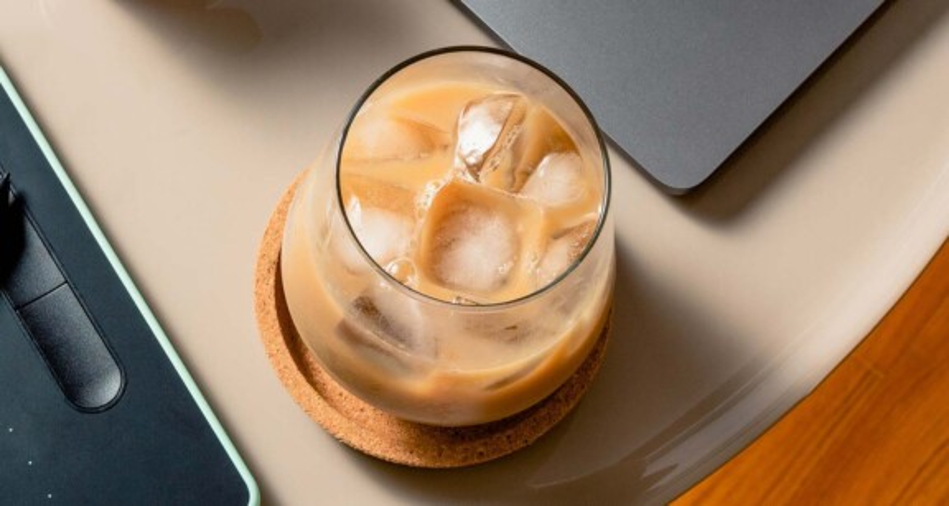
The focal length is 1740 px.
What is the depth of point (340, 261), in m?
0.459
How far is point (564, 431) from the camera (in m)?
0.526
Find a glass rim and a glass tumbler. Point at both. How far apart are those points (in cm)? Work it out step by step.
Glass rim: pixel (519, 60), depth: about 47.5 cm
Glass tumbler: pixel (439, 325), depth: about 45.1 cm
Offset in the image plane: about 7.4 cm
Depth offset = 47.5 - 45.1 = 2.4 cm
Distance = sqrt(offset in the image plane^2 + depth offset^2) = sqrt(7.4^2 + 2.4^2) = 7.8 cm
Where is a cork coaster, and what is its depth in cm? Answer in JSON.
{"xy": [383, 424], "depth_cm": 51.4}
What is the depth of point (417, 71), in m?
0.477
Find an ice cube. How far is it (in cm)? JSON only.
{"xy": [475, 239], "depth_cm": 47.2}
